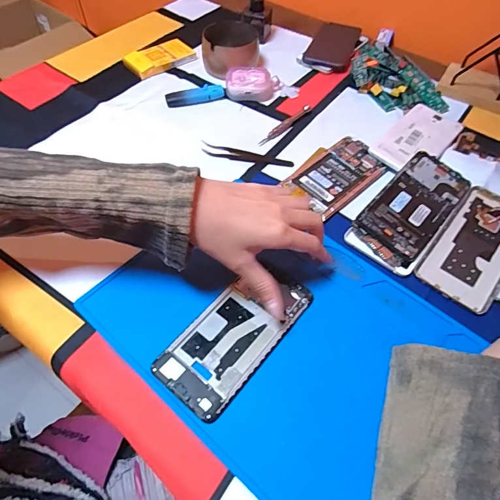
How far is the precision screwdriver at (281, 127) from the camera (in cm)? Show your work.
Opposite edges: (259, 145), (309, 106)
Real span parallel to the image plane ≈ 8.7 cm
Span in pixels = √((309 − 259)² + (145 − 106)²) = 63 px
Focal length ≈ 380 px
Distance = focal length × real span ÷ span in pixels = 380 × 8.7 ÷ 63 = 52.5 cm
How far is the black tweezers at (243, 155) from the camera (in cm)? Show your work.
Opposite edges: (205, 149), (289, 166)
Real span parallel to the image plane ≈ 10.9 cm
Span in pixels = √((289 − 205)² + (166 − 149)²) = 86 px
Distance = focal length × real span ÷ span in pixels = 380 × 10.9 ÷ 86 = 48.2 cm
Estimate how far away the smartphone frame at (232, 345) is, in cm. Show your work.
Opposite edges: (284, 273), (176, 397)
Real span parallel to the image plane ≈ 14.8 cm
Span in pixels = √((284 − 176)² + (397 − 273)²) = 164 px
Distance = focal length × real span ÷ span in pixels = 380 × 14.8 ÷ 164 = 34.3 cm
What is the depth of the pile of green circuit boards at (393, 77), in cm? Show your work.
Opposite edges: (359, 44), (446, 112)
Real span parallel to the image plane ≈ 17.0 cm
Span in pixels = √((446 − 359)² + (112 − 44)²) = 110 px
Distance = focal length × real span ÷ span in pixels = 380 × 17.0 ÷ 110 = 58.7 cm
